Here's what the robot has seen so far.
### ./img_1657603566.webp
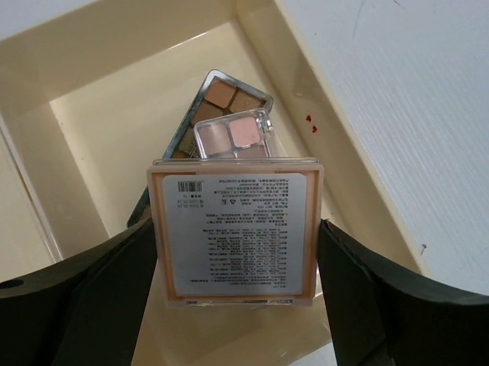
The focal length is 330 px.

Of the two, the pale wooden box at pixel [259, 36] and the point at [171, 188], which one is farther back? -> pale wooden box at pixel [259, 36]
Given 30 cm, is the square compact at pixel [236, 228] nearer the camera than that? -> Yes.
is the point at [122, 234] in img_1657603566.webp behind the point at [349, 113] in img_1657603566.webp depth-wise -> No.
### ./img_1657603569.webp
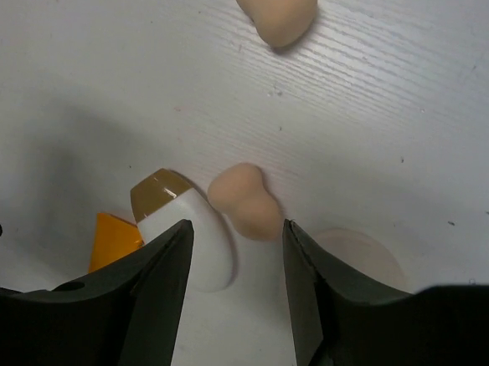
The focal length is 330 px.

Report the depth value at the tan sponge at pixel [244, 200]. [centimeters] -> 20.8
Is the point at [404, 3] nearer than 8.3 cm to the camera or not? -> No.
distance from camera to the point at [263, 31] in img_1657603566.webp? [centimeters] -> 21.7
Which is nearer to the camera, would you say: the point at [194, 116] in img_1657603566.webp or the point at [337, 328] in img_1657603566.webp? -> point at [337, 328] in img_1657603566.webp
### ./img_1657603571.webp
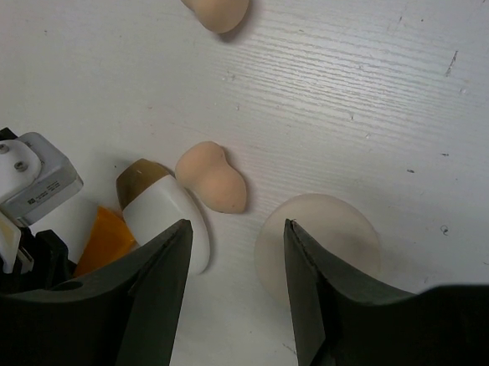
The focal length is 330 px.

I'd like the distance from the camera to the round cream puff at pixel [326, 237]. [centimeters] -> 22.1
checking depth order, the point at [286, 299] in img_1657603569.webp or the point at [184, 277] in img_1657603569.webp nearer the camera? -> point at [184, 277] in img_1657603569.webp
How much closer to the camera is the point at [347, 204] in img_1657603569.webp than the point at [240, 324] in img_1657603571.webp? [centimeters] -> 4.1
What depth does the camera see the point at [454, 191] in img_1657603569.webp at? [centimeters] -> 20.3
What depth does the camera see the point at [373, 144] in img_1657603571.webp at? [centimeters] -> 21.6
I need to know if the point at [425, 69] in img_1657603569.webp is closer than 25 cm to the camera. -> Yes.
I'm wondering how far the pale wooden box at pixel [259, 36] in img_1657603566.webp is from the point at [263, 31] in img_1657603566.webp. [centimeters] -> 1.3
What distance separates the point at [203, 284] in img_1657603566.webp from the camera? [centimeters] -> 14.4
